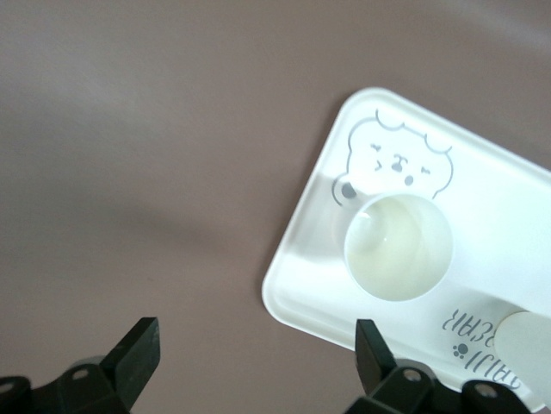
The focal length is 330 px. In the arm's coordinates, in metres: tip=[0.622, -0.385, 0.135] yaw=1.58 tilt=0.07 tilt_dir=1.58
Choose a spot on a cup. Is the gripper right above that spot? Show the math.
Cup: pixel (399, 241)
Going straight down, the gripper lands at: (256, 266)
Offset right in the image ≈ 0.132 m
Offset up in the image ≈ 0.019 m
Image right, in the arm's axes = (cos(yaw), sin(yaw)) = (cos(1.58), sin(1.58)) = (-0.009, 1.000)
Image up, in the arm's axes = (-sin(yaw), cos(yaw)) = (-1.000, -0.009)
Move = offset right * image right + offset up * image up = 0.132 * (-0.009, 1.000) + 0.019 * (-1.000, -0.009) = (-0.020, 0.132) m
Target = tip + move = (0.622, -0.385) + (-0.020, 0.132) = (0.602, -0.253) m
Distance to move = sqrt((-0.020)^2 + 0.132^2) = 0.134 m
Lined up (within 0.02 m)? 0.134 >= 0.02, so no
